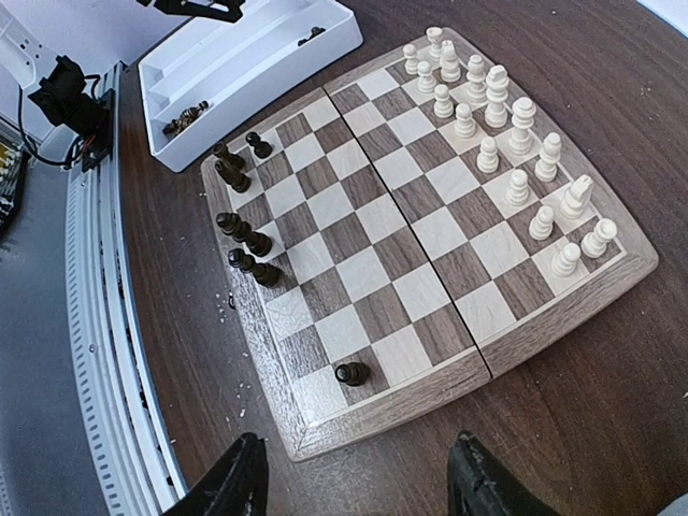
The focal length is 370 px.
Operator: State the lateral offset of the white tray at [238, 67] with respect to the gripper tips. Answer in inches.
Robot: 6 in to the left
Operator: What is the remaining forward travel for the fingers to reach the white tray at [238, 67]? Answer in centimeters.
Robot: 39 cm
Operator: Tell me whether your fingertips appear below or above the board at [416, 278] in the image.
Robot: below
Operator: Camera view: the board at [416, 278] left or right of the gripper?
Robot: right
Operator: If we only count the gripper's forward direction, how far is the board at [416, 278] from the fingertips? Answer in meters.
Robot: 0.15 m
